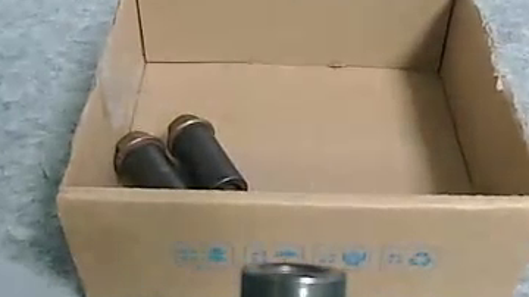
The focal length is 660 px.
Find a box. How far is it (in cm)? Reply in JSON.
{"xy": [350, 86], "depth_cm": 32.4}
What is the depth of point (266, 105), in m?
0.309
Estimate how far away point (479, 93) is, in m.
0.278
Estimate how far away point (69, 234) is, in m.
0.201
